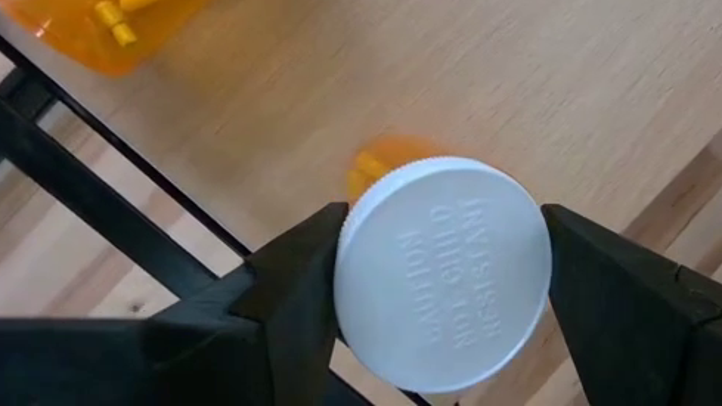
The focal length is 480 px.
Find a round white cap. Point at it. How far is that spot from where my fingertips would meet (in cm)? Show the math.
Where the fingertips would meet: pixel (453, 227), depth ~ 11.0 cm
Round white cap: pixel (443, 248), depth ~ 9.3 cm
Ahead = object depth - fingertip depth = 9.3 - 11.0 = -1.7 cm
Right of the fingertips ~ -0.3 cm
Down from the fingertips ~ 0.1 cm
Total distance = sqrt(ahead**2 + right**2 + down**2) = sqrt((-1.7)**2 + (-0.3)**2 + 0.1**2) = 1.7 cm
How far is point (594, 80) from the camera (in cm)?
16.7
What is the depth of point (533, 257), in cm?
9.7
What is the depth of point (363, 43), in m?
0.15
